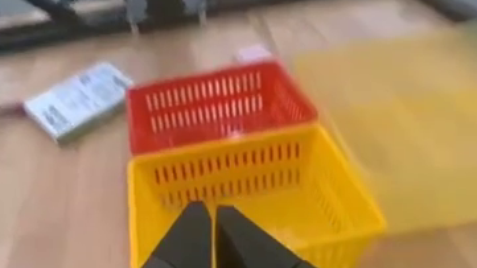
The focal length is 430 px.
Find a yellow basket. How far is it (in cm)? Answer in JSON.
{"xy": [279, 173], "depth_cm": 35.4}
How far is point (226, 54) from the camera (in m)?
0.581
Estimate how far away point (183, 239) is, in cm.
8.3
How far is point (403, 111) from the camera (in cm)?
42.4
